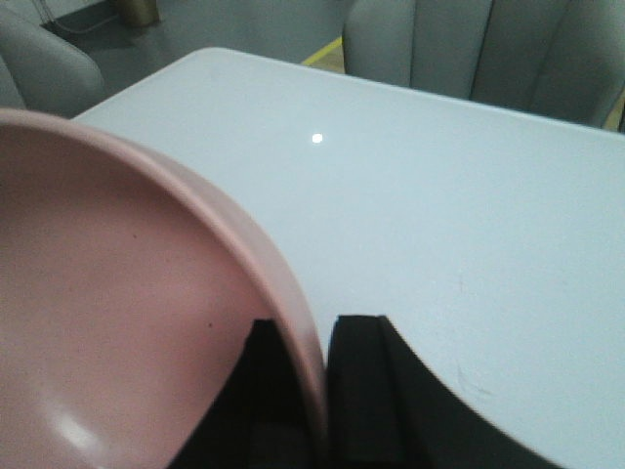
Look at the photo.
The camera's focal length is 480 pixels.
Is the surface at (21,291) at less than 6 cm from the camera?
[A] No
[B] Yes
A
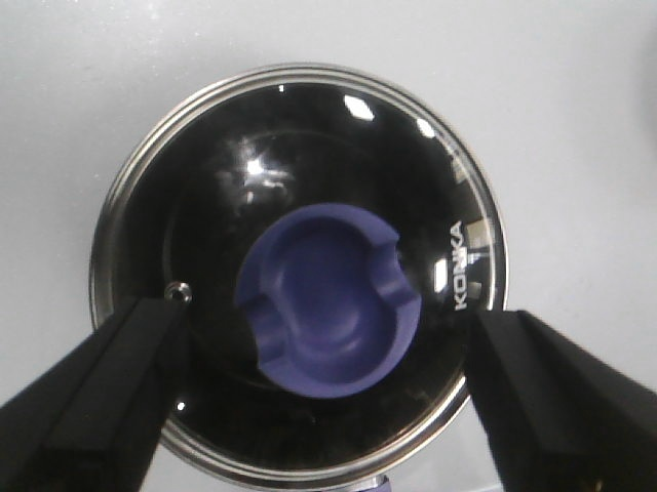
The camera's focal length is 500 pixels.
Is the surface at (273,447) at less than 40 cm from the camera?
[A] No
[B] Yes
B
